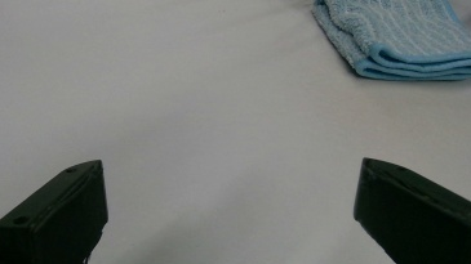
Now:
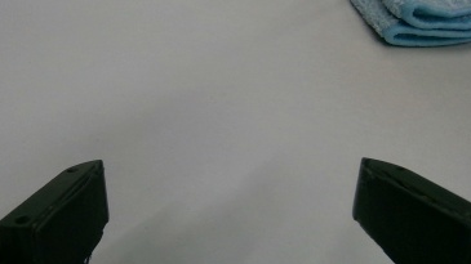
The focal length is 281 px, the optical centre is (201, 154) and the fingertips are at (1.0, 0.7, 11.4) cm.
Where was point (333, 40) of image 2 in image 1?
[310, 69]
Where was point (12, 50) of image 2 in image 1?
[8, 67]
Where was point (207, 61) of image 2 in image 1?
[196, 84]
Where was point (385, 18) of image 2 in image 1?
[357, 52]
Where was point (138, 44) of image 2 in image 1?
[131, 66]
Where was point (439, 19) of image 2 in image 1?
[400, 62]
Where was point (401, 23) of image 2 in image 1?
[370, 59]
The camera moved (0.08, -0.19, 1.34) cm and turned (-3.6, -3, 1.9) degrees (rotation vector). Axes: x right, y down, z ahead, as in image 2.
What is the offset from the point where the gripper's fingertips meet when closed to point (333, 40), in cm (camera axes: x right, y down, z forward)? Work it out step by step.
Same point in image 1: (310, 69)
Lens distortion: small
With the camera's turn undone = (310, 69) rotated by (3.6, 3, -1.9) degrees = (327, 43)
Parallax in x = 327 - 333 = -6 px, too small to triangulate
Depth ≈ 22.6 cm
Right of the camera ≈ 10.7 cm
Down from the camera ≈ -9.3 cm
From the fingertips = (right, down, depth) - fingertips = (10.7, -9.3, 22.6) - (1.0, 0.7, 11.4) = (9.7, -10.0, 11.2) cm
Between the fingers? no
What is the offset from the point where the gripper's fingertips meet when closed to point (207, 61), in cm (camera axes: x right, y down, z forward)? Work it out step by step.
Same point in image 1: (196, 84)
Lens distortion: small
With the camera's turn undone = (196, 84) rotated by (3.6, 3, -1.9) degrees = (208, 65)
Parallax in y = 65 - 61 = 4 px, too small to triangulate
Depth ≈ 20.1 cm
Right of the camera = (x - centre x) × depth / focal length = (207 - 201) × 20.1 / 281 = 0.4 cm
Down from the camera = (y - centre y) × depth / focal length = (61 - 154) × 20.1 / 281 = -6.7 cm
From the fingertips = (right, down, depth) - fingertips = (0.4, -6.7, 20.1) - (1.0, 0.7, 11.4) = (-0.6, -7.4, 8.7) cm
Between the fingers? no
